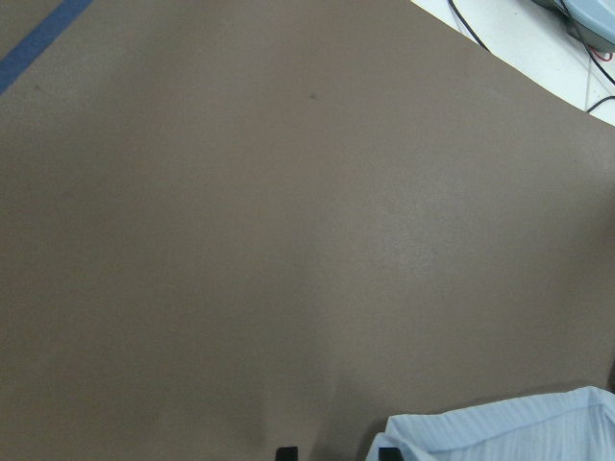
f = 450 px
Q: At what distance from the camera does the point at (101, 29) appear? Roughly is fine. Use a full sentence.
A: The point at (101, 29) sits 21 centimetres from the camera.
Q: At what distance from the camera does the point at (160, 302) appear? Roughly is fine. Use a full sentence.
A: The point at (160, 302) sits 18 centimetres from the camera.
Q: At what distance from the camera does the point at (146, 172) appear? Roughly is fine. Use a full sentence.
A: The point at (146, 172) sits 20 centimetres from the camera.
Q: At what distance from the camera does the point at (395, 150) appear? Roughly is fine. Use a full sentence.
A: The point at (395, 150) sits 25 centimetres from the camera.
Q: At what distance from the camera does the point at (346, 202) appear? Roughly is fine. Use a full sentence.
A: The point at (346, 202) sits 23 centimetres from the camera.
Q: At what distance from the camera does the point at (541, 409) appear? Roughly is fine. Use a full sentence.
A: The point at (541, 409) sits 22 centimetres from the camera.
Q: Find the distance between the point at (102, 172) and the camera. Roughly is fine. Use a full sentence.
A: The depth at the point at (102, 172) is 19 centimetres.
